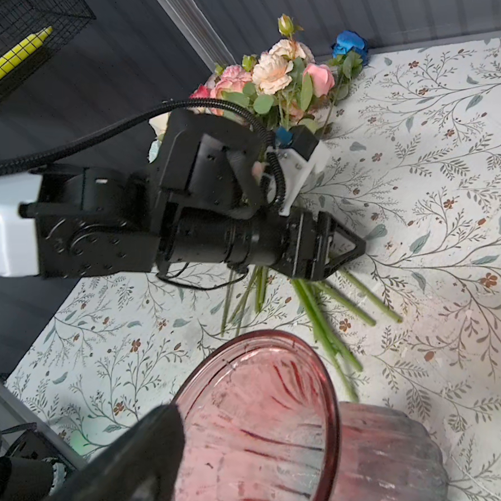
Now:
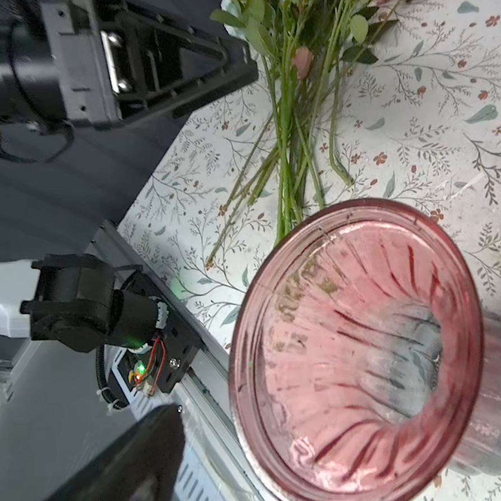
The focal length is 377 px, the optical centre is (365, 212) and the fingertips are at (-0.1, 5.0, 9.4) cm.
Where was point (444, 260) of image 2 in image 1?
[317, 370]
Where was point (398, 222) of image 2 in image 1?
[283, 346]
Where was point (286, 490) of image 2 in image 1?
out of view
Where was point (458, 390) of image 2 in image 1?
[326, 479]
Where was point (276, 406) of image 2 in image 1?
out of view
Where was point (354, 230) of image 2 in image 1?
[252, 357]
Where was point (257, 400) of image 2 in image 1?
out of view
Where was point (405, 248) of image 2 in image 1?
[291, 367]
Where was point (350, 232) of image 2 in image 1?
[249, 359]
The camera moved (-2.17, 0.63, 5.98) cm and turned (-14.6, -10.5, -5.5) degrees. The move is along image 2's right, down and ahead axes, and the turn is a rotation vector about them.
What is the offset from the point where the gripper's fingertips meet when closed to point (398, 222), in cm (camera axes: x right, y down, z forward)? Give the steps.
Match in image 1: (283, 346)
Lens distortion: small
Without the rotation = (283, 346) rotated by (14.6, 10.5, 5.5) degrees = (349, 238)
Shift in x = 349 − 398 = -49 px
Pixels from centre = 349 − 365 = -16 px
Depth = (focal length × move right − pixels from centre × move ahead) / shift = (377 × (-2.17) − (-16) × 5.98) / (-49) = (-818.09 − (-95.68)) / (-49) = -722.41 / (-49) = 14.7 cm
Right of the camera = (x − centre x) × depth / focal length = (398 − 365) × 14.7 / 377 = 1.3 cm
Down from the camera = (y − centre y) × depth / focal length = (222 − 212) × 14.7 / 377 = 0.4 cm
From the fingertips = (right, down, depth) − fingertips = (1.3, 0.4, 14.7) − (-0.1, 5.0, 9.4) = (1.4, -4.6, 5.3) cm
Would the fingertips close on that exact spot? no
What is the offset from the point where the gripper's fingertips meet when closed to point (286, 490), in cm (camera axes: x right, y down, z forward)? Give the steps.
Match in image 1: out of view, so can't triangulate
Estimated depth ≈ 12.4 cm
Right of the camera ≈ -2.6 cm
Down from the camera ≈ 8.6 cm
From the fingertips = (right, down, depth) − fingertips = (-2.6, 8.6, 12.4) − (-0.1, 5.0, 9.4) = (-2.5, 3.6, 3.0) cm
Would the fingertips close on that exact spot? no
